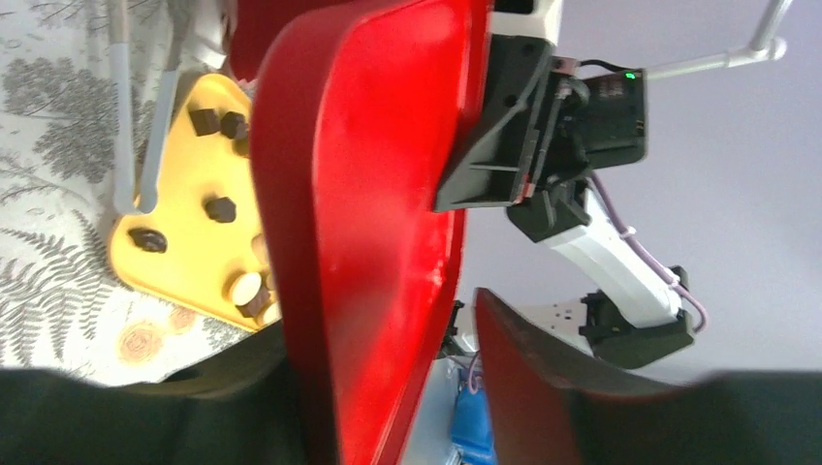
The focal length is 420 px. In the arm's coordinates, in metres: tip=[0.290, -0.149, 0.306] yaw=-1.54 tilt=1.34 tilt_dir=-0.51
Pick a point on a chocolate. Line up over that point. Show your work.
Chocolate: at (149, 239)
Going straight down, the gripper lands at: (3, 285)
Error right in the picture ≈ 0.084 m
Error up in the picture ≈ 0.038 m
Picture right, in the arm's axes = (cos(yaw), sin(yaw)) = (cos(-1.54), sin(-1.54)) = (0.031, -1.000)
Picture up, in the arm's axes = (-sin(yaw), cos(yaw)) = (1.000, 0.031)
Move = error right * picture right + error up * picture up = 0.084 * (0.031, -1.000) + 0.038 * (1.000, 0.031) = (0.041, -0.083) m
New position = tip + move = (0.290, -0.149) + (0.041, -0.083) = (0.331, -0.232) m
Length of the move = sqrt(0.041^2 + (-0.083)^2) = 0.093 m
Already lined up (within 0.02 m)? 0.093 >= 0.02, so no
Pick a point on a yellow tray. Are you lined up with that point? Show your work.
Yellow tray: at (186, 275)
Going straight down, the gripper lands at: (3, 285)
Error right in the picture ≈ 0.127 m
Error up in the picture ≈ 0.009 m
Picture right, in the arm's axes = (cos(yaw), sin(yaw)) = (cos(-1.54), sin(-1.54)) = (0.031, -1.000)
Picture up, in the arm's axes = (-sin(yaw), cos(yaw)) = (1.000, 0.031)
Move = error right * picture right + error up * picture up = 0.127 * (0.031, -1.000) + 0.009 * (1.000, 0.031) = (0.013, -0.127) m
New position = tip + move = (0.290, -0.149) + (0.013, -0.127) = (0.303, -0.276) m
Length of the move = sqrt(0.013^2 + (-0.127)^2) = 0.128 m
Lined up (within 0.02 m)? 0.128 >= 0.02, so no
